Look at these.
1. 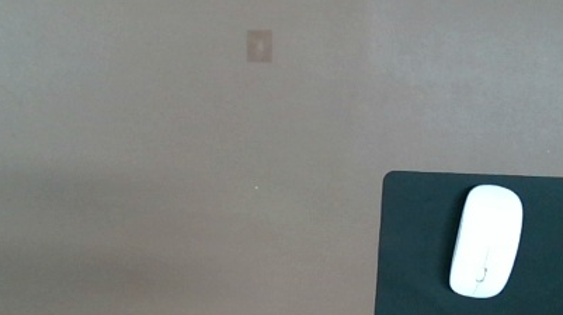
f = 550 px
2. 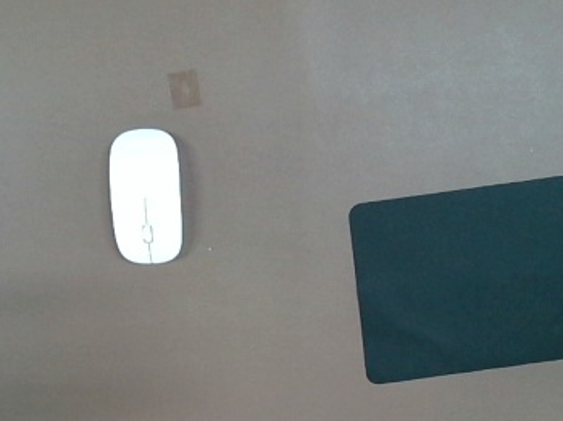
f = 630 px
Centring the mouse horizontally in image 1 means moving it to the left.
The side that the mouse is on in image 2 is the left.
